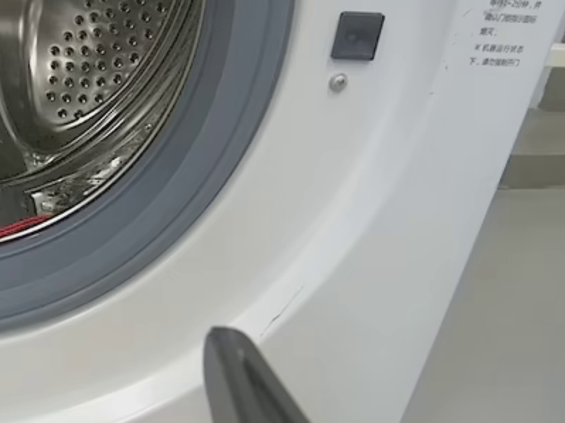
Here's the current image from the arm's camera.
How much is the distance from point [555, 2] to point [425, 152]? (Unit: centimetres) Round it. Return JSON.
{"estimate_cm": 8}
How much is the distance from point [484, 338] to point [429, 139]? (Unit: centimetres) Round it. Return JSON.
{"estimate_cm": 79}
How much is the distance from point [557, 20] to point [496, 355]? (Unit: centimetres) Round it. Return JSON.
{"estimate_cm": 78}
Farther one, point [425, 152] or point [484, 338]? Return JSON.
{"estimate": "point [484, 338]"}
